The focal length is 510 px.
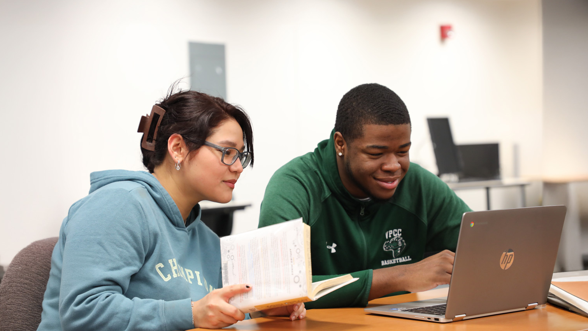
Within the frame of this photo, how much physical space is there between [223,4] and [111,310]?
3.51 meters

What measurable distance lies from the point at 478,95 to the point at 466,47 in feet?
1.80

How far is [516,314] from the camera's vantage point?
1.11m

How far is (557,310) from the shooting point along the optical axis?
3.76 ft

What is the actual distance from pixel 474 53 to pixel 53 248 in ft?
17.8

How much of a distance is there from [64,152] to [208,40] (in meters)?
1.40

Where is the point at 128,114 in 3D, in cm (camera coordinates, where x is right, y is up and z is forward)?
(-120, 37, 369)

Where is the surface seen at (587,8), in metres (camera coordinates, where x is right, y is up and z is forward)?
(1.59, 0.85, 2.77)

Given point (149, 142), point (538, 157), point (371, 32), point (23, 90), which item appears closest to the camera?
point (149, 142)

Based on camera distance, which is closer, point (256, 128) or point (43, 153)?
point (43, 153)

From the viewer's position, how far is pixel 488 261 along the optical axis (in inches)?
41.6

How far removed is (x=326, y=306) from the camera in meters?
1.29

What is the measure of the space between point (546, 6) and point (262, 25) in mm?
2229

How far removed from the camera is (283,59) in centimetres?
437

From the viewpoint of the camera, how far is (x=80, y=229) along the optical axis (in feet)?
3.40

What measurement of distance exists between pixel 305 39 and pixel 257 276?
379cm

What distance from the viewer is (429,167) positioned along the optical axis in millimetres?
5465

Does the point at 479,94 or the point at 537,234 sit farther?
the point at 479,94

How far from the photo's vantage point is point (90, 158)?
3.56 meters

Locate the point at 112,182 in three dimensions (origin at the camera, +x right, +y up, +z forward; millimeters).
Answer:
(-425, -39, 1192)

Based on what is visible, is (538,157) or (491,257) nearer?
(491,257)

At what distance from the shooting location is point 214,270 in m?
1.39

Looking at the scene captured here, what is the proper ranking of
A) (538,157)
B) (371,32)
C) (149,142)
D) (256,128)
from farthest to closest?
(538,157) → (371,32) → (256,128) → (149,142)
